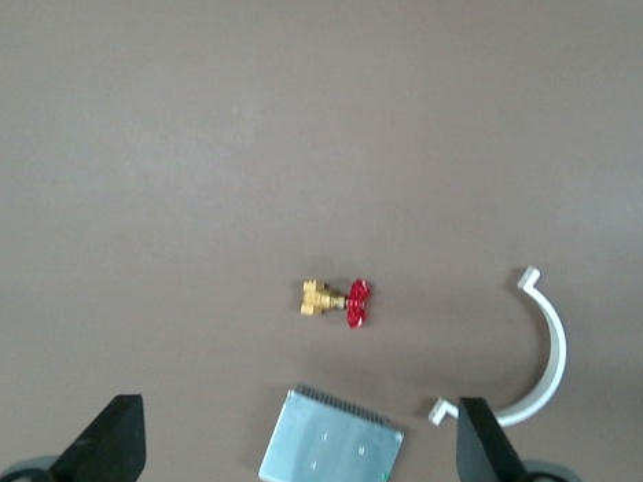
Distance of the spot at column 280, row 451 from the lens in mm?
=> The depth is 567 millimetres.
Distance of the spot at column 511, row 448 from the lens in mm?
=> The depth is 123 millimetres.
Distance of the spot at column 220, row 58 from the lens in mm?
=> The depth is 598 millimetres.
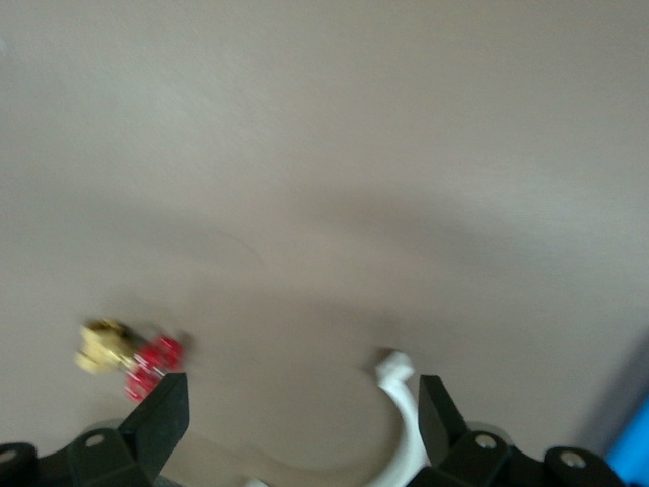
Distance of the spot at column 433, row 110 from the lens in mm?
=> The depth is 291 millimetres.
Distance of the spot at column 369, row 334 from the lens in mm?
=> The depth is 327 millimetres.
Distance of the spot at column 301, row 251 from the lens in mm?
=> The depth is 311 millimetres.
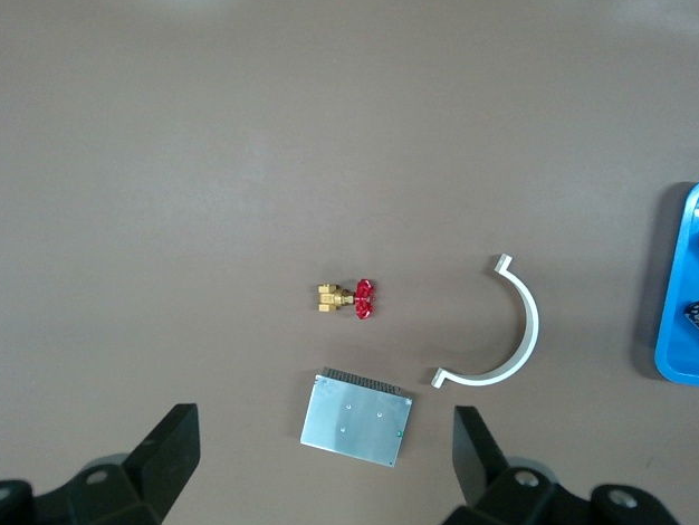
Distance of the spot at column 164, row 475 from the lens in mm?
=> The depth is 124 millimetres.
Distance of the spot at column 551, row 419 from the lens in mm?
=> The depth is 588 millimetres.
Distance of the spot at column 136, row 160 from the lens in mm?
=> The depth is 596 millimetres.
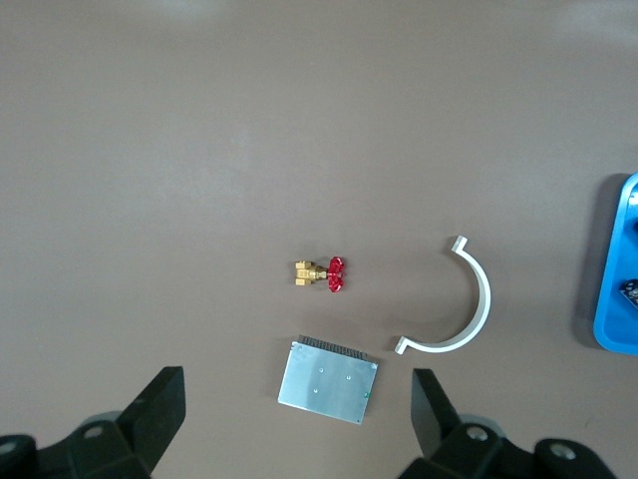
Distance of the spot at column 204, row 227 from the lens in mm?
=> The depth is 601 millimetres.
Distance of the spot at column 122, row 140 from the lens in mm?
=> The depth is 597 millimetres.
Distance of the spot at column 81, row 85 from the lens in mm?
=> The depth is 594 millimetres.
